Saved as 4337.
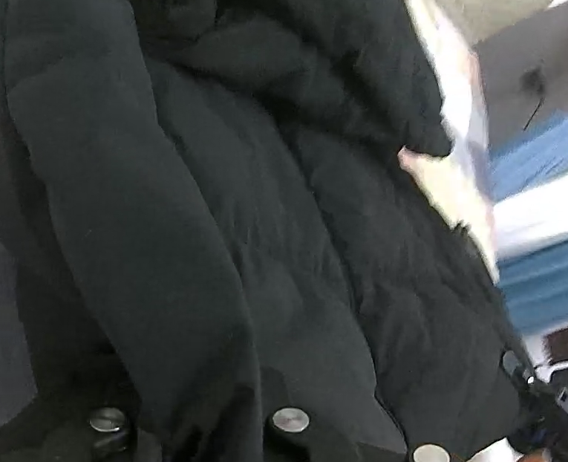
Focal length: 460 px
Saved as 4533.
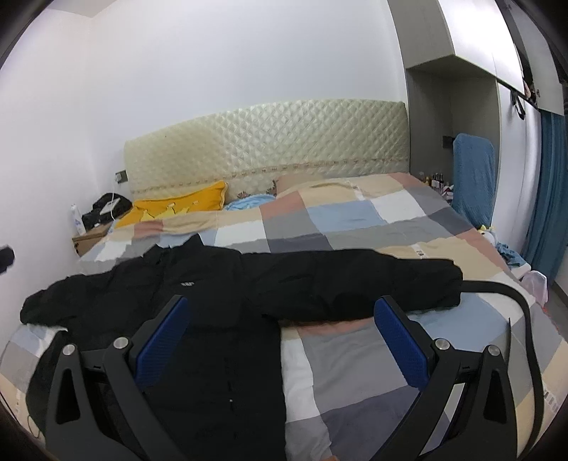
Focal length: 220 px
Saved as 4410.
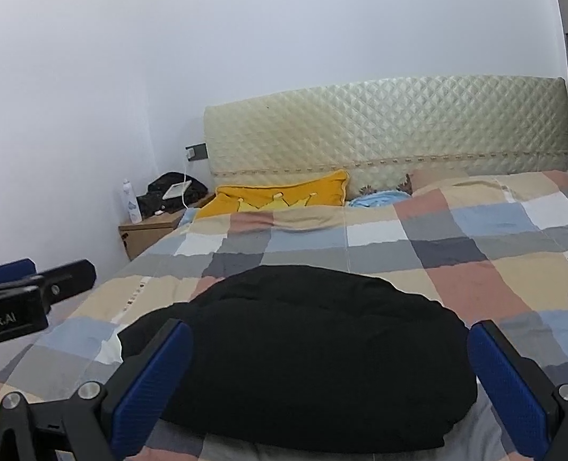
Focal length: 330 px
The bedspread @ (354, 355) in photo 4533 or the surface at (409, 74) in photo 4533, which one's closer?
The bedspread @ (354, 355) in photo 4533 is in front.
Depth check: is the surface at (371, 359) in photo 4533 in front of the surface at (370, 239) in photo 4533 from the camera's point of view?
yep
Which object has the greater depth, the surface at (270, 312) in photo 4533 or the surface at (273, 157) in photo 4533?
The surface at (273, 157) in photo 4533 sits farther back.
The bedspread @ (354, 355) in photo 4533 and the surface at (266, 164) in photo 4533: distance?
Approximately 1.02m.
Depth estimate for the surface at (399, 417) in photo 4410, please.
The camera is 0.31m from the surface at (399, 417) in photo 4410.
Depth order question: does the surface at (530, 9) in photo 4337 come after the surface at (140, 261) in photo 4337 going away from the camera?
yep
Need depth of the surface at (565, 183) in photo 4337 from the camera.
1.57m, roughly.
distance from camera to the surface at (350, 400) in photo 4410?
0.33m from the camera.
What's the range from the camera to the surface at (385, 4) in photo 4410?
Somewhere near 1.17m.
